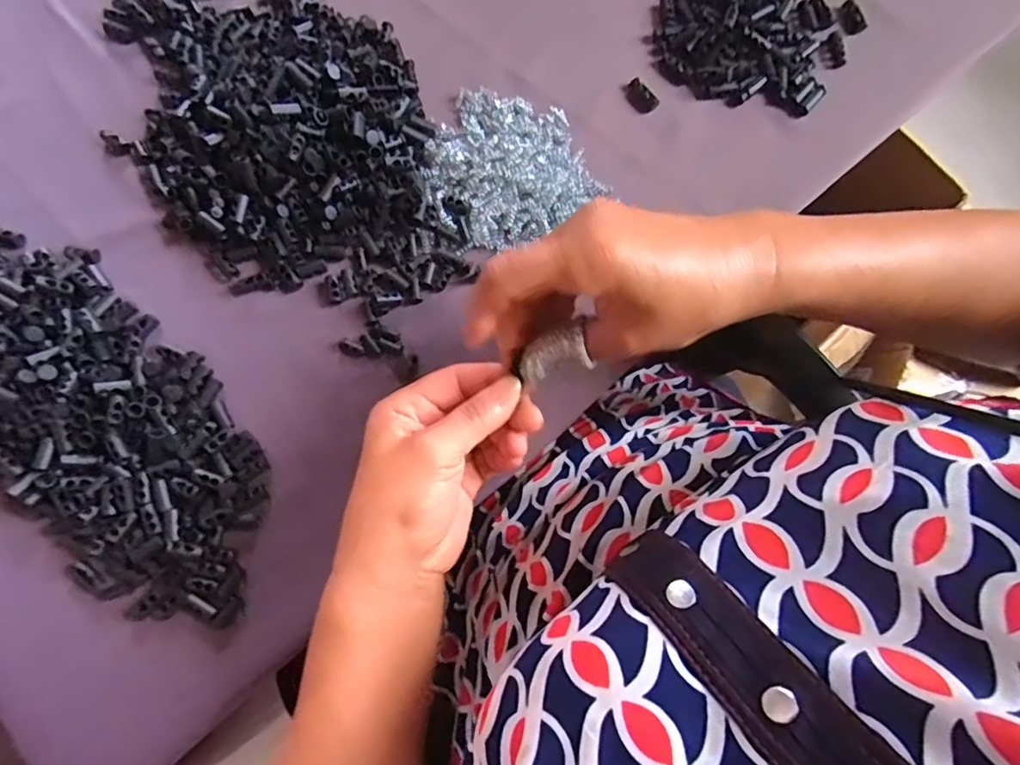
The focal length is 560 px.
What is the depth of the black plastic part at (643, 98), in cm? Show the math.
Endpoints: (627, 83), (653, 110)
Real size ≈ 2.6 cm
Size in the image = √((653 − 627)² + (110 − 83)²) = 37 px
Depth = focal length × real size ÷ size in the image = 560 × 2.6 ÷ 37 = 39.4 cm
